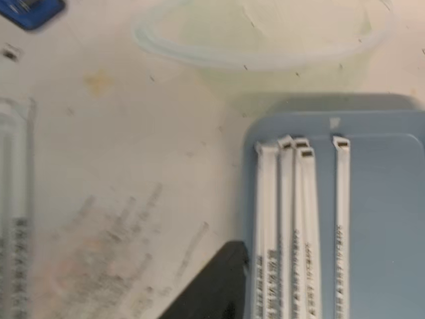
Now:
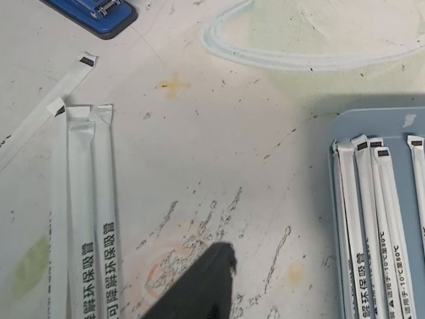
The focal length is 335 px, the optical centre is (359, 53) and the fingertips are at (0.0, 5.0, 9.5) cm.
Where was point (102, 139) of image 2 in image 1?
[20, 135]
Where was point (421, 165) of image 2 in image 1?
[344, 166]
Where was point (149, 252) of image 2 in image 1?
[61, 247]
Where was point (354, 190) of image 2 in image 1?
[274, 189]
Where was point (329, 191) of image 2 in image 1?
[248, 190]
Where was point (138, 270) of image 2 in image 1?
[49, 263]
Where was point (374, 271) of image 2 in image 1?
[284, 267]
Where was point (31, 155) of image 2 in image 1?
out of view
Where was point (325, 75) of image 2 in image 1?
[259, 73]
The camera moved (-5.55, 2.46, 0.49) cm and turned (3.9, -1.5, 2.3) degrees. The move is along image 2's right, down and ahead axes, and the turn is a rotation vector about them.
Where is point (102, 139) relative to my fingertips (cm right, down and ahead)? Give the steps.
Match in image 1: (20, 135)
Lens distortion: small
Without the rotation = (20, 135) rotated by (-3.9, 1.5, -2.3) degrees = (35, 171)
Disparity in x = 35 - 102 = -67 px
Pixels from centre = 35 - 359 = -324 px
Depth = (focal length * move right - pixels from centre * move ahead) / disparity = (335 * (-5.55) - (-324) * 0.49) / (-67) = (-1859.25 - (-158.76)) / (-67) = -1700.49 / (-67) = 25.4 cm
Right of the camera ≈ -19.4 cm
Down from the camera ≈ 6.0 cm
Offset = (right, down, depth) - fingertips = (-19.4, 6.0, 25.4) - (0.0, 5.0, 9.5) = (-19.4, 1.0, 15.9) cm
If I closed now, would that point be between the fingertips? no
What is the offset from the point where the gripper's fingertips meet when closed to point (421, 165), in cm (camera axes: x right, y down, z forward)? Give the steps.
Match in image 1: (344, 166)
Lens distortion: small
Without the rotation = (344, 166) rotated by (-3.9, 1.5, -2.3) degrees = (358, 192)
Disparity in x = 358 - 421 = -63 px
Pixels from centre = 358 - 359 = -1 px
Depth = (focal length * move right - pixels from centre * move ahead) / disparity = (335 * (-5.55) - (-1) * 0.49) / (-63) = (-1859.25 - (-0.49)) / (-63) = -1858.76 / (-63) = 29.5 cm
Right of the camera ≈ 5.5 cm
Down from the camera ≈ 9.2 cm
Offset = (right, down, depth) - fingertips = (5.5, 9.2, 29.5) - (0.0, 5.0, 9.5) = (5.5, 4.2, 20.0) cm
If I closed now, would that point be between the fingertips? no
